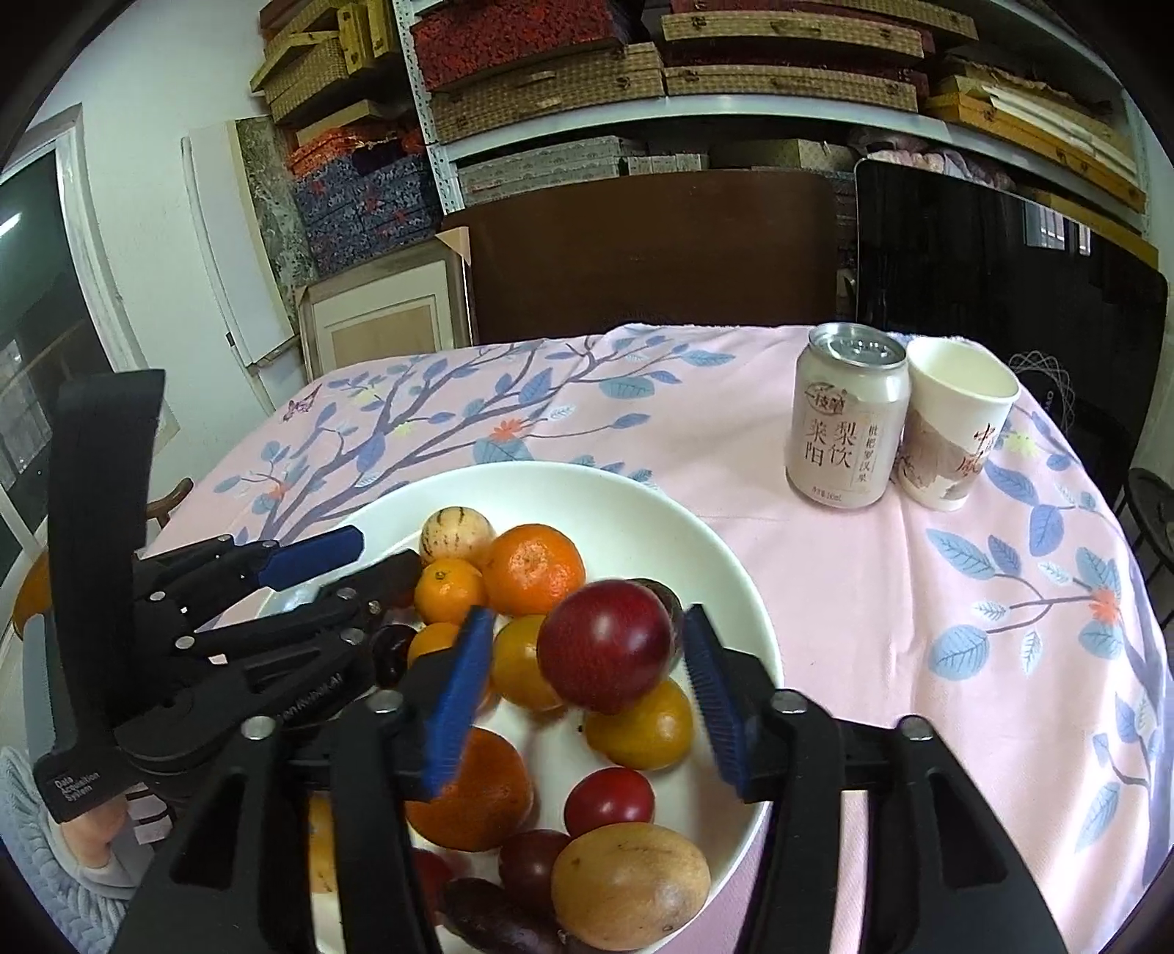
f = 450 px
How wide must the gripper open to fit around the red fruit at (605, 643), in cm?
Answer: 3.9 centimeters
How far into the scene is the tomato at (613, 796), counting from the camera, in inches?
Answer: 4.6 inches
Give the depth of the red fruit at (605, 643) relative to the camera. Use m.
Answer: 0.114 meters
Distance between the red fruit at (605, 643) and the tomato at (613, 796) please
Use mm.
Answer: 54 millimeters
